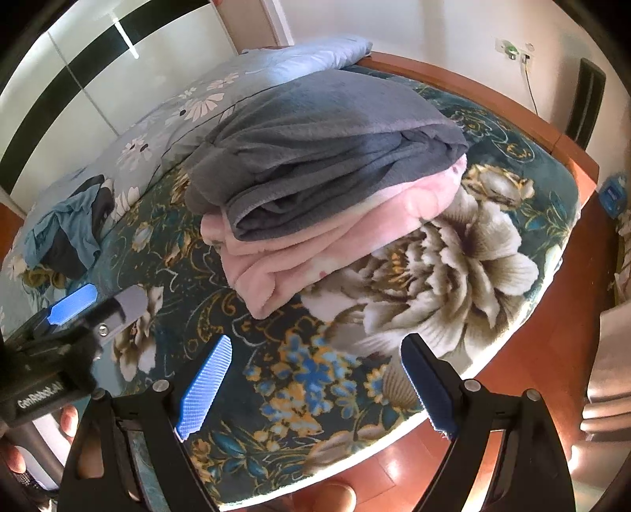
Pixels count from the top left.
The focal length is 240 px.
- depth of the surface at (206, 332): 26 cm
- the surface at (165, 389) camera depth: 7 cm
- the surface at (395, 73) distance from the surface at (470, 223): 50 cm
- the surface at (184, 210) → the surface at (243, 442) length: 37 cm
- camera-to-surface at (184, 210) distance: 37 cm
